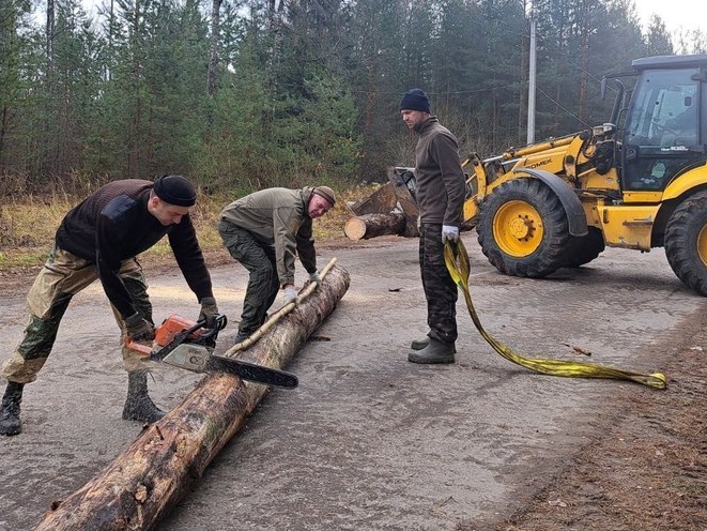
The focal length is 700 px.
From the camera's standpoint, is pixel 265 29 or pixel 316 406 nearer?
pixel 316 406

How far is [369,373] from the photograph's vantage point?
5.58 meters

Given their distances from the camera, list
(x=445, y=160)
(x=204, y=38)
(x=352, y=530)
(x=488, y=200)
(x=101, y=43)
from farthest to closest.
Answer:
1. (x=204, y=38)
2. (x=101, y=43)
3. (x=488, y=200)
4. (x=445, y=160)
5. (x=352, y=530)

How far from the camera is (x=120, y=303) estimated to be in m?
4.17

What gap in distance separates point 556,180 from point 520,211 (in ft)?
2.28

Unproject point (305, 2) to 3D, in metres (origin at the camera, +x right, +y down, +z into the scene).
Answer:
(-2.04, -11.10, 29.41)

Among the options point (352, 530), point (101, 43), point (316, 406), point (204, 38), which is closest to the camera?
point (352, 530)

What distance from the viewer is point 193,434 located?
12.2ft

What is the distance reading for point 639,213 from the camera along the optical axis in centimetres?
892

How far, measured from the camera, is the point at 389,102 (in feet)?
105

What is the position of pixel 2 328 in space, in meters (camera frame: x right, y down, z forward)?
(-3.46, 0.62, 6.84)

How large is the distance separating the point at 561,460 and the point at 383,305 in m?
4.36

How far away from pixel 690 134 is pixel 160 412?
732 centimetres

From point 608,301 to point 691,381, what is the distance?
3153mm

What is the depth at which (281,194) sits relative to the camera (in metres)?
6.05

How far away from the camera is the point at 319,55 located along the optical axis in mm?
27678

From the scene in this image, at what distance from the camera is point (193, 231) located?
182 inches

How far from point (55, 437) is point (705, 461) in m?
3.75

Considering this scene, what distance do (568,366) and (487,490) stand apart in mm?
2237

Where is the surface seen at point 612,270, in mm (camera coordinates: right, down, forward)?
(3909, 71, 10686)

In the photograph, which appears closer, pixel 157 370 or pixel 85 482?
pixel 85 482

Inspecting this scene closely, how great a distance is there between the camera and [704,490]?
11.6 feet

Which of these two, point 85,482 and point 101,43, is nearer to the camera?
point 85,482
